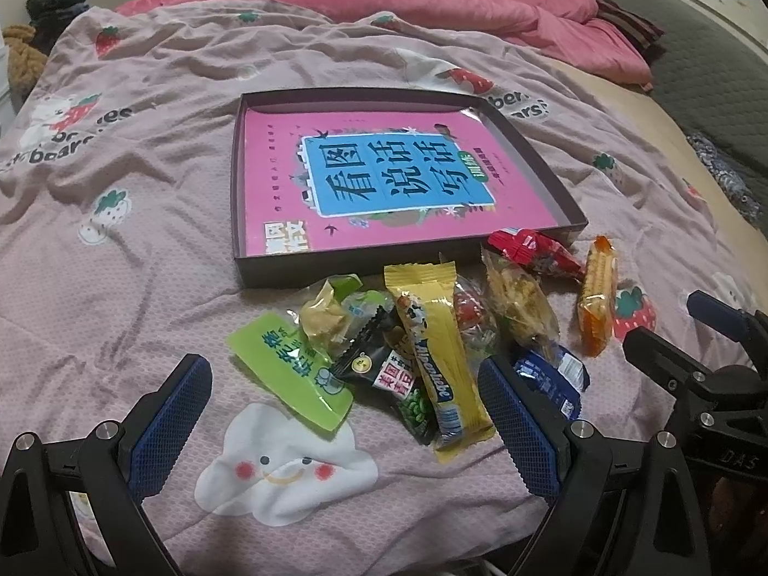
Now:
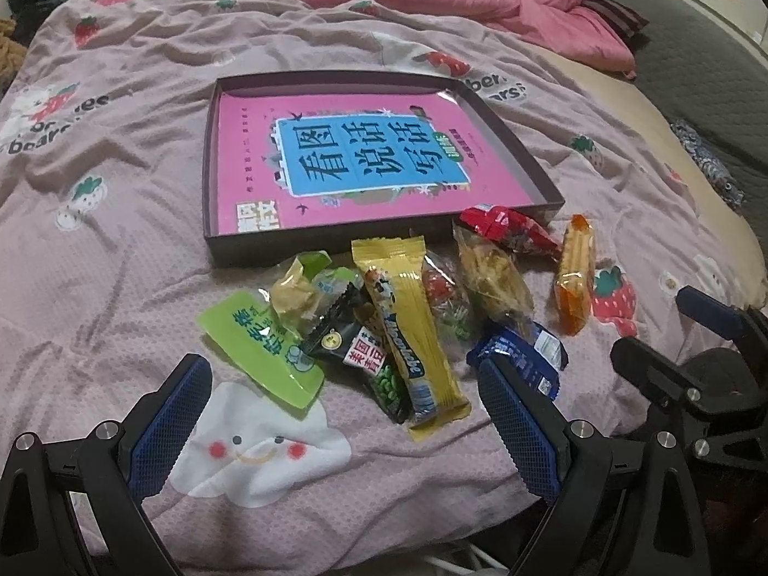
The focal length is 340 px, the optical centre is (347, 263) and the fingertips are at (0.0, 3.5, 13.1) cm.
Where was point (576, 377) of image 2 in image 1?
[597, 399]
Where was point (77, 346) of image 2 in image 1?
[101, 362]
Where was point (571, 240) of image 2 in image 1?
[594, 261]
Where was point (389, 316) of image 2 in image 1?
[420, 341]
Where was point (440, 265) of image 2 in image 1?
[468, 289]
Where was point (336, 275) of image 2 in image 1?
[366, 298]
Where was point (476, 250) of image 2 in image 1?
[504, 274]
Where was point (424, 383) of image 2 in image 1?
[453, 407]
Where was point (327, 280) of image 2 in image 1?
[358, 303]
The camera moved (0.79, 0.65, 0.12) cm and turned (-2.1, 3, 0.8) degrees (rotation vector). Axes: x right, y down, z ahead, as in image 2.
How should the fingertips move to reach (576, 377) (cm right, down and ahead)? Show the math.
Match in image 1: (597, 399)
Lens distortion: too large to triangulate
Depth ≈ 19.2 cm
Right of the camera ≈ 16.3 cm
Down from the camera ≈ 8.2 cm
Offset = (right, down, depth) − fingertips = (16.3, 8.2, 19.2) − (0.0, 3.5, 13.1) = (16.3, 4.7, 6.1) cm
Between the fingers? no
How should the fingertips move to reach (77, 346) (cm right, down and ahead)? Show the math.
Match in image 1: (101, 362)
Lens distortion: too large to triangulate
Depth ≈ 16.5 cm
Right of the camera ≈ -17.8 cm
Down from the camera ≈ 5.5 cm
Offset = (right, down, depth) − fingertips = (-17.8, 5.5, 16.5) − (0.0, 3.5, 13.1) = (-17.8, 2.0, 3.4) cm
Between the fingers? no
